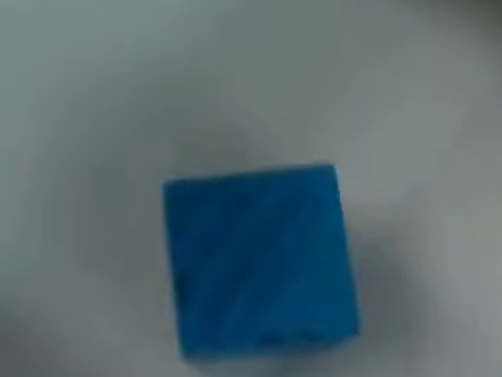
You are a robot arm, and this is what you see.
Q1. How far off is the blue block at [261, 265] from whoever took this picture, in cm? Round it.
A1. 32 centimetres

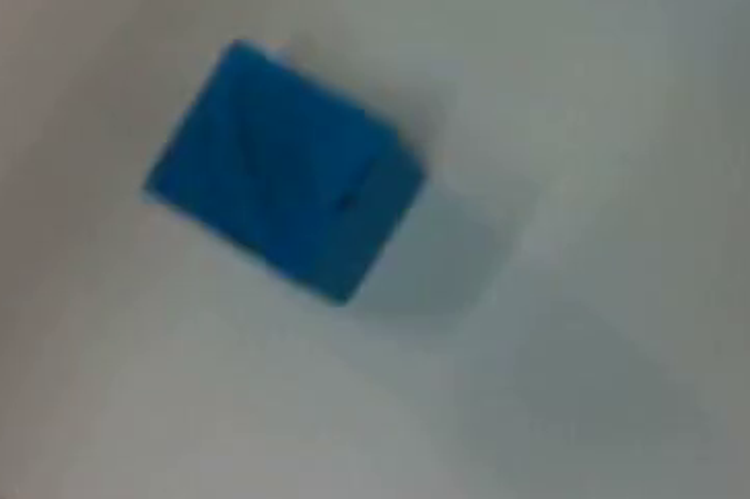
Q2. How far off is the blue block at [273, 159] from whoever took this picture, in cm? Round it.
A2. 32 centimetres

